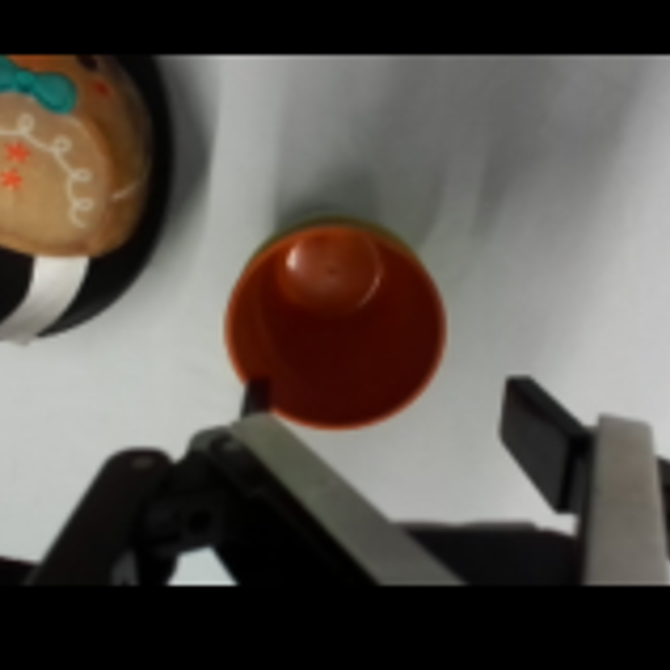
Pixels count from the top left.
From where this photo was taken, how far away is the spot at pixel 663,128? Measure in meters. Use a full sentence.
From where the picture was taken, the spot at pixel 663,128 is about 0.256 m away.
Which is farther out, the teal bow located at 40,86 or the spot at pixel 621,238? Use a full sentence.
Given the teal bow located at 40,86 and the spot at pixel 621,238, the farther one from the lens is the spot at pixel 621,238.
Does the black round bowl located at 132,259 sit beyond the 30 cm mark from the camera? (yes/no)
no
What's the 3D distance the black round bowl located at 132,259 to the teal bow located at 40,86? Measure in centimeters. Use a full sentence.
The straight-line distance between the black round bowl located at 132,259 and the teal bow located at 40,86 is 7.3 cm.
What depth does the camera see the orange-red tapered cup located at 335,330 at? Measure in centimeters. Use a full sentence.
The estimated depth of the orange-red tapered cup located at 335,330 from the camera is 27.2 cm.
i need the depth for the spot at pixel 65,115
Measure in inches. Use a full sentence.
The spot at pixel 65,115 is at a depth of 7.1 in.
